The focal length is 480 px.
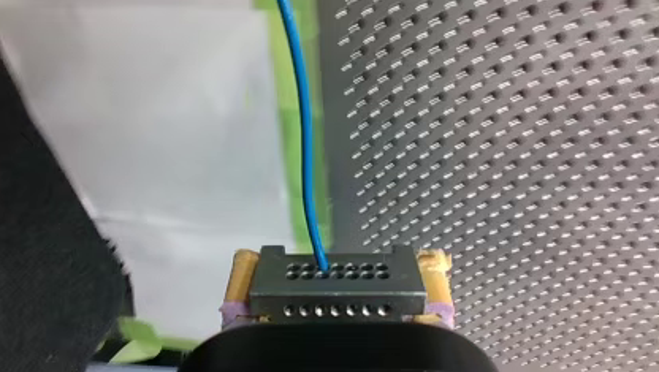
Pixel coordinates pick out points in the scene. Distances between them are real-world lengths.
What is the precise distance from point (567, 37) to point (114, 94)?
1.304 ft

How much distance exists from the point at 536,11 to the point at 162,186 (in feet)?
1.299

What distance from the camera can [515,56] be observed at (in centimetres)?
34.8

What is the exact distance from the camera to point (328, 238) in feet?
1.606

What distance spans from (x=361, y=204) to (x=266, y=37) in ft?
0.569

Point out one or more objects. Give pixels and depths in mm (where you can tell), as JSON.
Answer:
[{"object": "blue cable", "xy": [306, 140]}, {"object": "grey connector", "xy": [336, 280], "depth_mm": 109}]

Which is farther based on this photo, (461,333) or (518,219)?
(461,333)

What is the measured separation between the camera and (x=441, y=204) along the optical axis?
433 mm

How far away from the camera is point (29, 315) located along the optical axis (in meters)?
0.531

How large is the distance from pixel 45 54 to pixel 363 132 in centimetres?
31.9

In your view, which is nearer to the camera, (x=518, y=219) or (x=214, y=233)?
(x=518, y=219)

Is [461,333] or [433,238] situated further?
[461,333]

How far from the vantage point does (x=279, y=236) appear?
50.7 centimetres

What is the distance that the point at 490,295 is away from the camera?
1.565ft

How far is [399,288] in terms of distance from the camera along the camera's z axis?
105mm

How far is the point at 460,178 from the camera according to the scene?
41.2 cm

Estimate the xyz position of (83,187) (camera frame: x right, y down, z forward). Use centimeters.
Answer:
(-29.3, 0.2, 57.3)

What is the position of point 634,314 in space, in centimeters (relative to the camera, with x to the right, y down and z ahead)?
(28.7, 12.1, 44.6)
